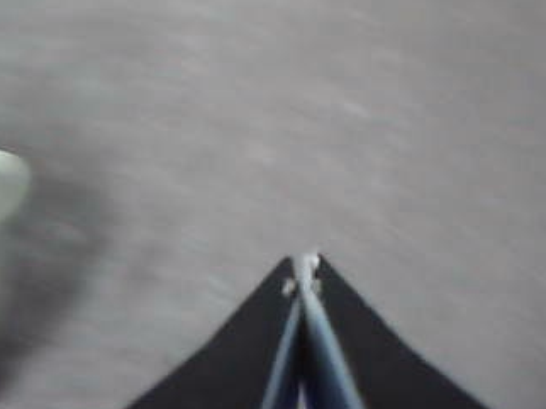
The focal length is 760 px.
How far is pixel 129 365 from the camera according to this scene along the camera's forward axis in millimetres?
426

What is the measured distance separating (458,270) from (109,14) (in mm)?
431

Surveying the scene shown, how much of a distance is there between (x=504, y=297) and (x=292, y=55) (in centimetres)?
29.7

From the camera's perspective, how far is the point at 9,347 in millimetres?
440

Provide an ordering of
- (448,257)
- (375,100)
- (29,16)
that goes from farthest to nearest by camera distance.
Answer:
(29,16) → (375,100) → (448,257)

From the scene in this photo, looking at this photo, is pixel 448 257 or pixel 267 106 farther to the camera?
pixel 267 106

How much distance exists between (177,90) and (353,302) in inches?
20.55

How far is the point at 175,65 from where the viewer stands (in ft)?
2.108

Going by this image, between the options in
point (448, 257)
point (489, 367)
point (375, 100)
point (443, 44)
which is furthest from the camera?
point (443, 44)

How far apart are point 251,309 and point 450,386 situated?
1.21 inches

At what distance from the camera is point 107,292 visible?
464 mm

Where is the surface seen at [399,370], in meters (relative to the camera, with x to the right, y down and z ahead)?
(0.015, 0.019, 0.092)

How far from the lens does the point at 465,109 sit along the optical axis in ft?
1.872

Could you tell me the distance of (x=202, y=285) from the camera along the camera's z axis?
464mm

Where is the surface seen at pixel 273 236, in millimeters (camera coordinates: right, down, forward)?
(1, 20, 488)

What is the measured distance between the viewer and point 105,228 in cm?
50.5

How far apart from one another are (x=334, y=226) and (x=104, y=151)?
185 mm

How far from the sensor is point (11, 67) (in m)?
0.657

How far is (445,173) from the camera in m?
0.519

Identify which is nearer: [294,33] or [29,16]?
[294,33]

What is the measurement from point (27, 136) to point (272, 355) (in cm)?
52.6

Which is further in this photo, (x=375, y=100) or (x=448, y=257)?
(x=375, y=100)

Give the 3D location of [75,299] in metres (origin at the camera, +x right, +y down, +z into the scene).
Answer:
(-0.116, 0.055, 0.463)
